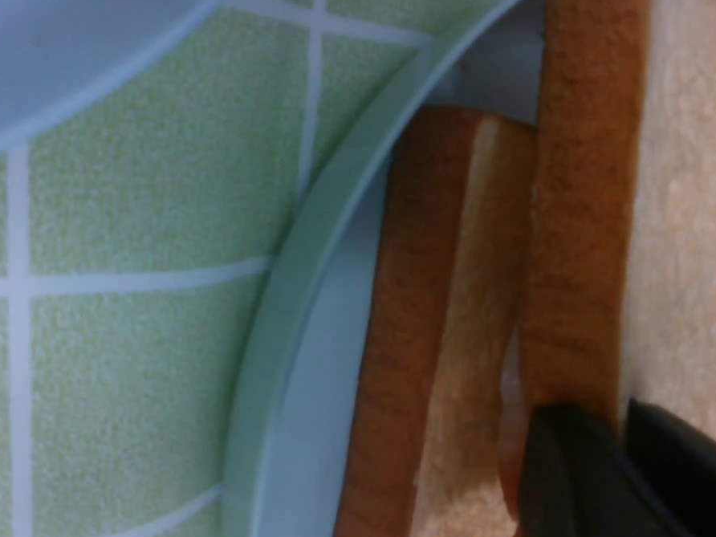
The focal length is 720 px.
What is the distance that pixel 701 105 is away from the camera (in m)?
0.108

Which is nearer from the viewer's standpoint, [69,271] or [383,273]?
[69,271]

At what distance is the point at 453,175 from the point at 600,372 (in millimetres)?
41

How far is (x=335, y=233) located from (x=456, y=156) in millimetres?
27

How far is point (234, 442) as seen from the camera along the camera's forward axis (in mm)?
117

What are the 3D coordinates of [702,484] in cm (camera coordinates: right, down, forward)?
(4.4, 2.8, 9.6)

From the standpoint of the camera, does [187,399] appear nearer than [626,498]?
No

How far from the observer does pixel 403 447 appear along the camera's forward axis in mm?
125

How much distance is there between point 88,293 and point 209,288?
0.064 ft

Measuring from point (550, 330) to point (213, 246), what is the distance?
5.2 cm

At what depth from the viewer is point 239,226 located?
4.56 inches

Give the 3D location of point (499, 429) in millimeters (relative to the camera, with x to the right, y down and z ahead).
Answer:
(25, 28, 128)

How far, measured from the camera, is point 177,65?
103 millimetres

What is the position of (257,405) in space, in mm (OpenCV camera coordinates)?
(-16, 21, 112)

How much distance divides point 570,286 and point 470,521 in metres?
0.052

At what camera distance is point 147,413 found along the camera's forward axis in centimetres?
11.1

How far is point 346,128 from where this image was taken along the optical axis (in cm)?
12.7

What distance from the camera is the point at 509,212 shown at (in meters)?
0.129

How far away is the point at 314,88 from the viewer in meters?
0.121

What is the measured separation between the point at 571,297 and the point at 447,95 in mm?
44
